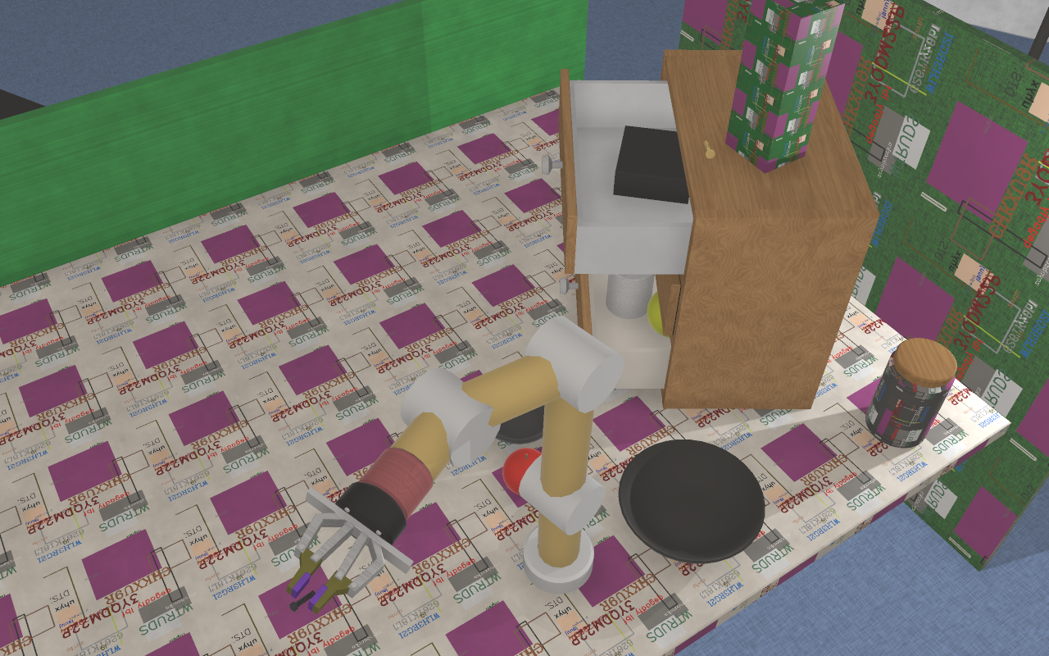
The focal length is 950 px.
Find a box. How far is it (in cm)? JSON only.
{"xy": [781, 79], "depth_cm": 108.3}
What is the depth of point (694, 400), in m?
1.360
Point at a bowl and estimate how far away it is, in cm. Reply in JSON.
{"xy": [692, 501], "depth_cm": 126.1}
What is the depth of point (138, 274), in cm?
156.5
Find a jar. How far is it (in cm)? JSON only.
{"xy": [910, 392], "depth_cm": 124.2}
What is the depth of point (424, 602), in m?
1.164
